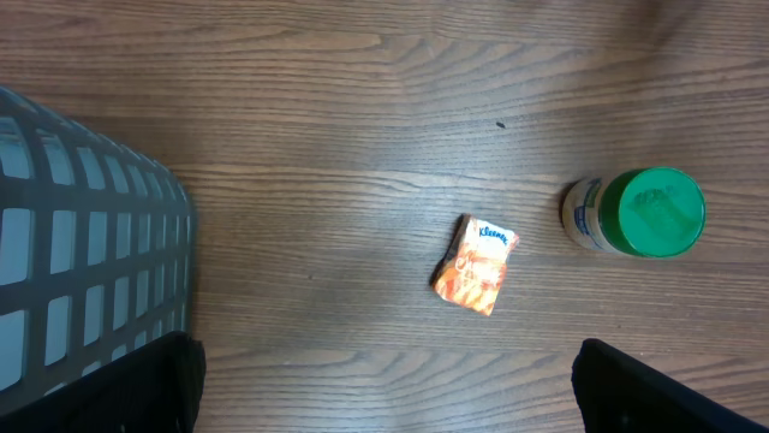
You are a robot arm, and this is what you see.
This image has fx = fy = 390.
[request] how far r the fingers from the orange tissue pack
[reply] about 24.1 centimetres
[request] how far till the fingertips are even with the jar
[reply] about 17.9 centimetres
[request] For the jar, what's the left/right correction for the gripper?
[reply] 17.7 centimetres to the right
